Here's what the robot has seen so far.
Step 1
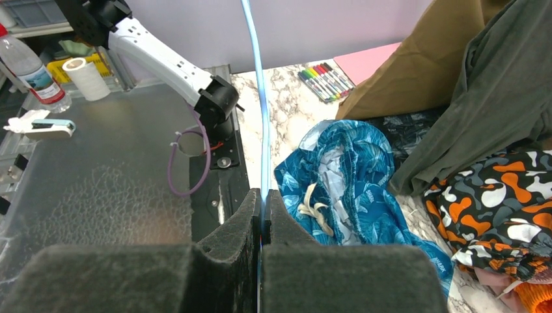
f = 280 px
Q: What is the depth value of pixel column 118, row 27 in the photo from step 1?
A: about 0.515 m
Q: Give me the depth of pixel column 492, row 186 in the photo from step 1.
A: about 0.488 m
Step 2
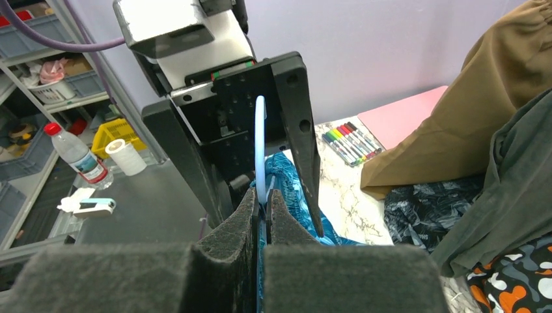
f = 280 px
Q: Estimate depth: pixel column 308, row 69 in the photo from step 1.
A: about 0.817 m
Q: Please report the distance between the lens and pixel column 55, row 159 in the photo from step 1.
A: about 0.663 m
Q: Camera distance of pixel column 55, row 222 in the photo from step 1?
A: about 0.562 m
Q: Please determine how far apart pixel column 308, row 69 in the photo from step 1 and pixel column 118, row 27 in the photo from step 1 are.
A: about 0.488 m
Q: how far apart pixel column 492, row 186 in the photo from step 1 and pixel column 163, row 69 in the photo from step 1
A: about 0.639 m
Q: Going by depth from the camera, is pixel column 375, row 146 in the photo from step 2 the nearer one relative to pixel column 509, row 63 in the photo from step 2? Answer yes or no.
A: no
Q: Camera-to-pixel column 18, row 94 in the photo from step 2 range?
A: about 2.250 m
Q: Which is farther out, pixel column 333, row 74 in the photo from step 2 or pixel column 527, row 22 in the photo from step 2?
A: pixel column 333, row 74 in the photo from step 2
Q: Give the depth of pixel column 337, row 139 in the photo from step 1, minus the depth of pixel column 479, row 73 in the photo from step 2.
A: 0.225 m
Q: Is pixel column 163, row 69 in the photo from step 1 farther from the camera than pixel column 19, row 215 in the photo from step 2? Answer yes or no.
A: no
